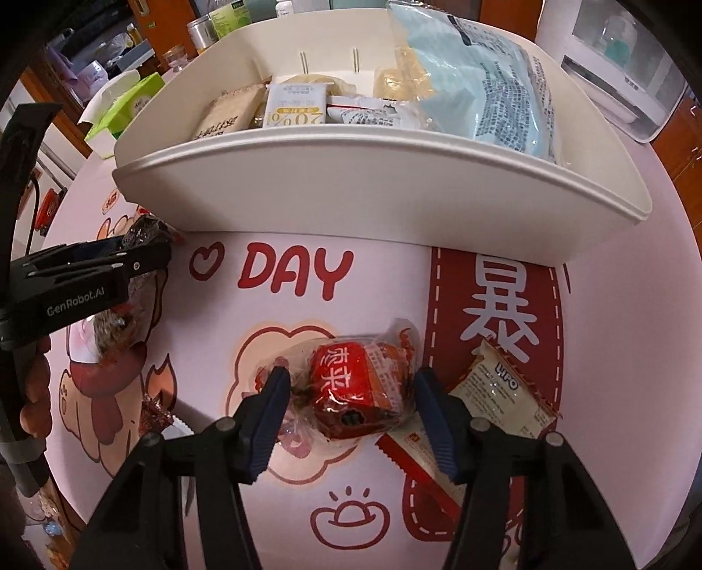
Q: Give me the depth of the surface at [369, 242].
A: about 16.0 cm
Q: Can you see whether the surface at [262, 372] or the surface at [283, 186] is farther from the camera?
A: the surface at [262, 372]
Q: Which one is more distant from the lens: the surface at [518, 105] or the surface at [258, 294]?
A: the surface at [258, 294]
